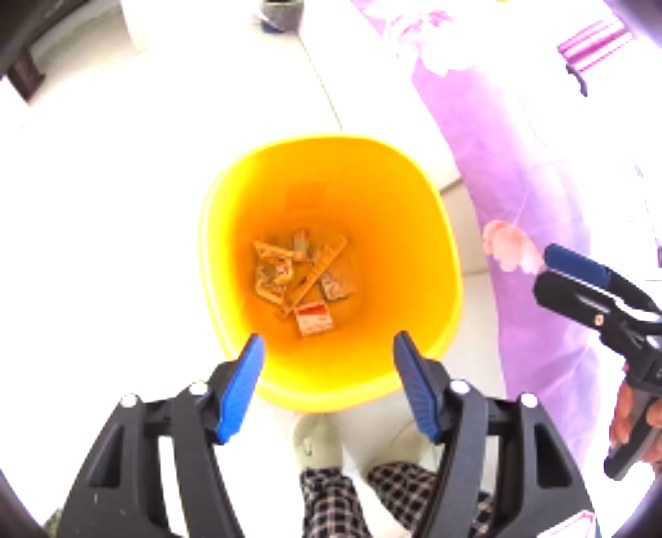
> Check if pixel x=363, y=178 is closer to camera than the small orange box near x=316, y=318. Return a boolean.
true
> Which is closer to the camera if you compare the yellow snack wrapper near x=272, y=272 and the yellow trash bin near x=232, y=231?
the yellow trash bin
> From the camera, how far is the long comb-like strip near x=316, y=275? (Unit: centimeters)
approximately 40.3cm
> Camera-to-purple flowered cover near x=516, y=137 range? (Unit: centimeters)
approximately 18.6cm
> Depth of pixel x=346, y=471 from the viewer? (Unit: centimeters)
approximately 52.7cm
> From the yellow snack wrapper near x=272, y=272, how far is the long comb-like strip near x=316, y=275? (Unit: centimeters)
approximately 7.3cm
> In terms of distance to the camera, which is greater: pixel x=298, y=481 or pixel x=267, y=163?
pixel x=298, y=481
